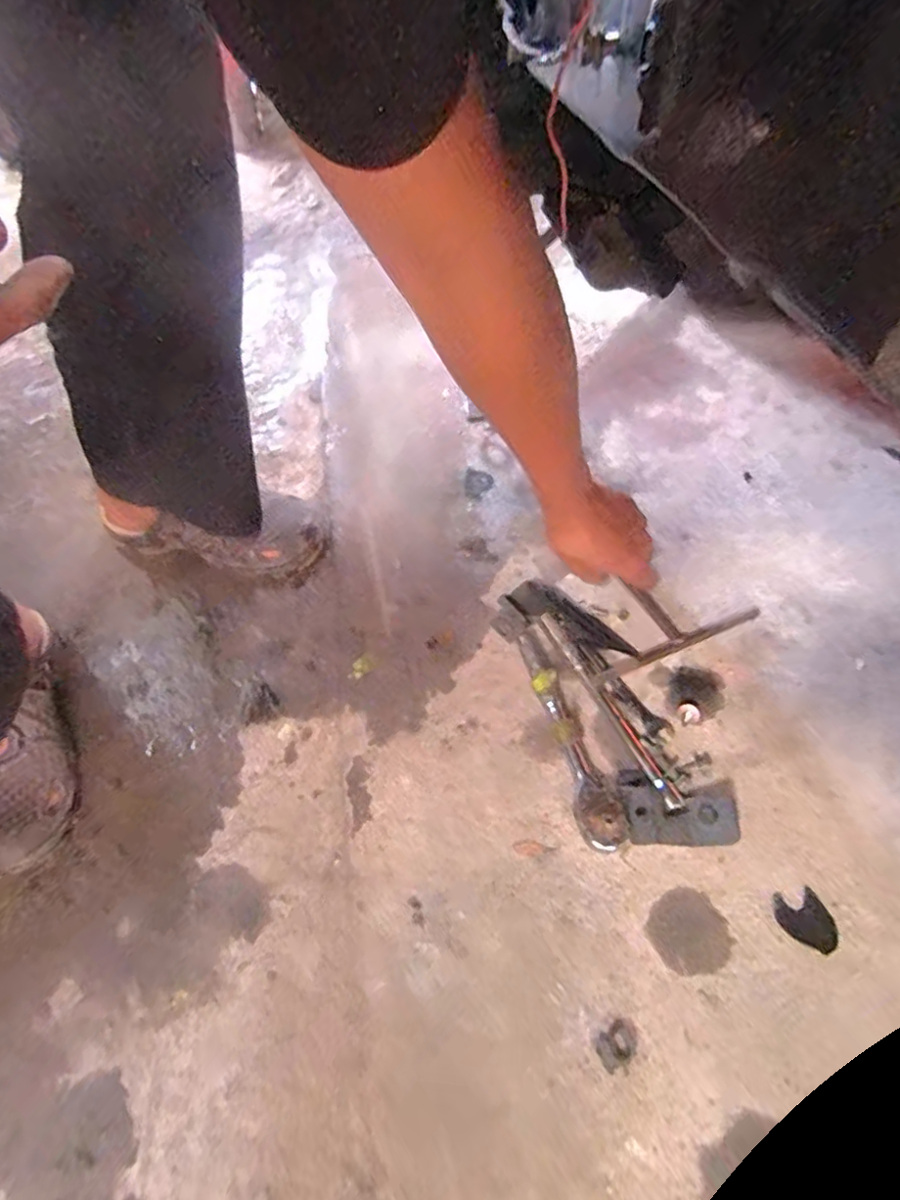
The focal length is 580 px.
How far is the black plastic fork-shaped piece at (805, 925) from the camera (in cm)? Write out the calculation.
Edge pixels: (778, 892), (827, 955)
Real size across the line of sight ≈ 5.5 cm
Size in the image = √((827 − 778)² + (955 − 892)²) = 80 px
Distance from the camera = focal length × real size ÷ size in the image = 580 × 5.5 ÷ 80 = 39.9 cm
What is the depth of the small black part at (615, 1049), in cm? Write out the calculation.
Edge pixels: (605, 1026), (627, 1067)
Real size across the line of sight ≈ 2.9 cm
Size in the image = √((627 − 605)² + (1067 − 1026)²) = 47 px
Distance from the camera = focal length × real size ÷ size in the image = 580 × 2.9 ÷ 47 = 35.8 cm
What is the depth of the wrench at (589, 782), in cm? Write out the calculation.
Edge pixels: (531, 625), (607, 854)
Real size across the line of sight ≈ 20.1 cm
Size in the image = √((607 − 531)² + (854 − 625)²) = 241 px
Distance from the camera = focal length × real size ÷ size in the image = 580 × 20.1 ÷ 241 = 48.4 cm
